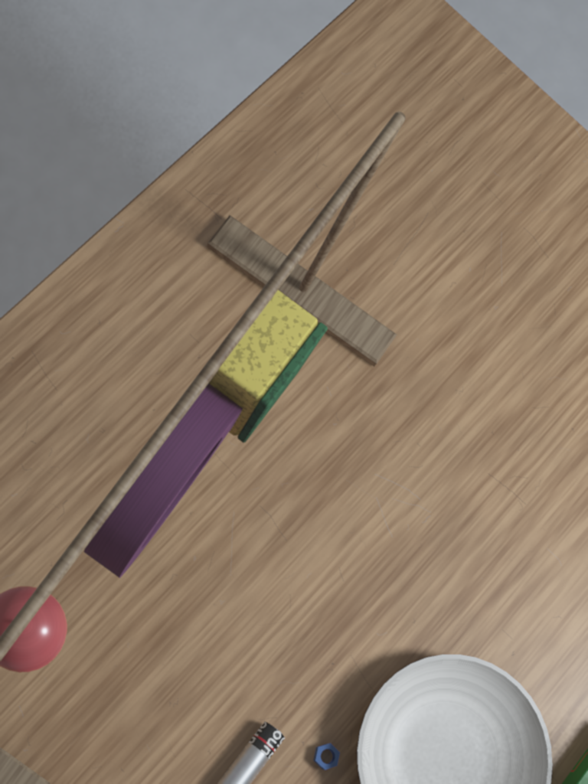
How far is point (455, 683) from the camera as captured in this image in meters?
0.93

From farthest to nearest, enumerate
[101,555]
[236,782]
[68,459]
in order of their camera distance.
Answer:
[68,459] > [236,782] > [101,555]

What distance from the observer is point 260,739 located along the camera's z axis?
89.1cm

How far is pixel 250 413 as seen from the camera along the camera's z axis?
0.72 m

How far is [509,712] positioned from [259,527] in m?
0.23

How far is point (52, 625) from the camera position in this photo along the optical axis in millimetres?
636

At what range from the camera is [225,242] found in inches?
39.02

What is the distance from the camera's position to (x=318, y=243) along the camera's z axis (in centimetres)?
101.9

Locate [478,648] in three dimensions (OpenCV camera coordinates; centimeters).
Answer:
(13.7, 19.0, 95.5)

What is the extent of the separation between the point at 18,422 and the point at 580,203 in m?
0.49

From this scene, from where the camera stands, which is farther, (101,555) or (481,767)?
(481,767)

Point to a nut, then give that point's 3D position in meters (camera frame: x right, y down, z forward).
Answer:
(334, 759), at (0.028, 0.259, 0.905)

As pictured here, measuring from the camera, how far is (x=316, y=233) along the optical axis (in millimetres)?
696

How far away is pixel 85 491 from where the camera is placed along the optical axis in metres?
0.93

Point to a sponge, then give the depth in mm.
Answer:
(267,360), 690 mm

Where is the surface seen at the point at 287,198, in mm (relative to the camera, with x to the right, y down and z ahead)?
(-5, -154, 1024)

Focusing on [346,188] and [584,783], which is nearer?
[346,188]

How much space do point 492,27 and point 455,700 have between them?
4.841 feet

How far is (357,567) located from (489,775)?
0.576 feet
